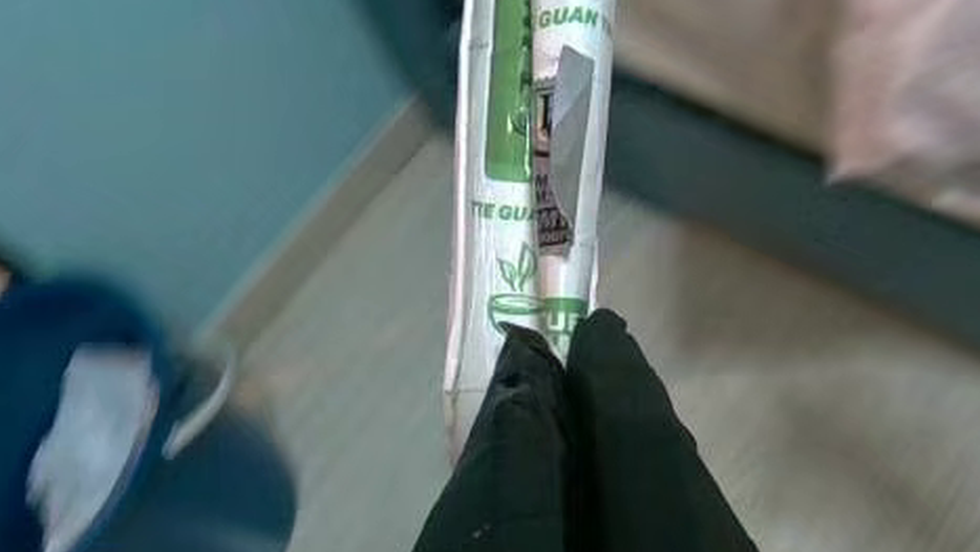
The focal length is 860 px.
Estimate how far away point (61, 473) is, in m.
0.827
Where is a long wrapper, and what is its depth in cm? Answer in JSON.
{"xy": [534, 43], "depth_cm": 12.5}
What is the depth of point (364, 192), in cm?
108.0
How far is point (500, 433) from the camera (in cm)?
7.8
